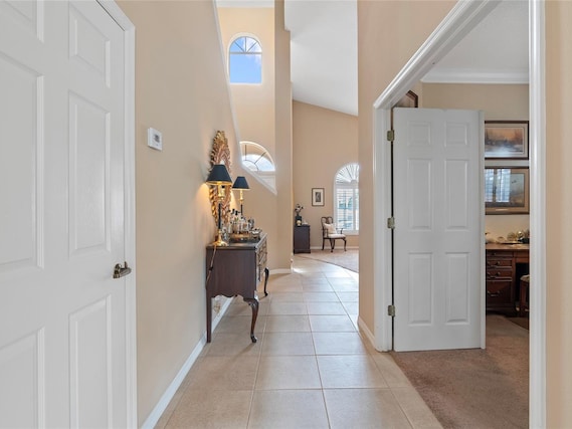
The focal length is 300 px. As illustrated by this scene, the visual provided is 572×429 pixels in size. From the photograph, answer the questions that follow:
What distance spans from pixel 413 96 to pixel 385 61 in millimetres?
688

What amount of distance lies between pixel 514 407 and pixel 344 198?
26.6 feet

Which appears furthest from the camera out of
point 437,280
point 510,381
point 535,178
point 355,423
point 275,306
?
point 275,306

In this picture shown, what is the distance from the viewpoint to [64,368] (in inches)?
42.2

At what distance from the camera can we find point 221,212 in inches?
130

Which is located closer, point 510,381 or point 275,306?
point 510,381

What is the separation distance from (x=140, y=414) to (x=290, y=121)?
5.75 metres

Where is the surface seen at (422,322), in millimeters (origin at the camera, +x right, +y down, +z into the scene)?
(1155, 907, 2534)

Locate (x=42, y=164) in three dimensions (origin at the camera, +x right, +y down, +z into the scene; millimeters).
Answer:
(-768, -159, 986)

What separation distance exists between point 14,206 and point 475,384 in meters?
2.67

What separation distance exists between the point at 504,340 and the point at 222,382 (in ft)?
8.27

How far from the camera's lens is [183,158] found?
2.28m

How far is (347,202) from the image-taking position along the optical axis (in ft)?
31.9

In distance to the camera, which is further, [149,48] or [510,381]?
[510,381]

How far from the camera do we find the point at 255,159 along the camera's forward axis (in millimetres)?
7125

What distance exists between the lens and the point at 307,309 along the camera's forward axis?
363 centimetres

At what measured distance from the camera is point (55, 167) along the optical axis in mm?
1034

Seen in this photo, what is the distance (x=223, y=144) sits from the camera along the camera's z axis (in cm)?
329

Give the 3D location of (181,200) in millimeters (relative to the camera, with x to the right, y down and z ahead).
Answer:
(-762, -103, 2250)

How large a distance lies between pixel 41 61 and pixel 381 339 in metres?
2.68

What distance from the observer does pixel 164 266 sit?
76.4 inches

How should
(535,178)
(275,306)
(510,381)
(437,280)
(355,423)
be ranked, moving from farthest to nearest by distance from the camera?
(275,306) > (437,280) > (510,381) > (355,423) > (535,178)

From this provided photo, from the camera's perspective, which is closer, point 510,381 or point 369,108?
point 510,381
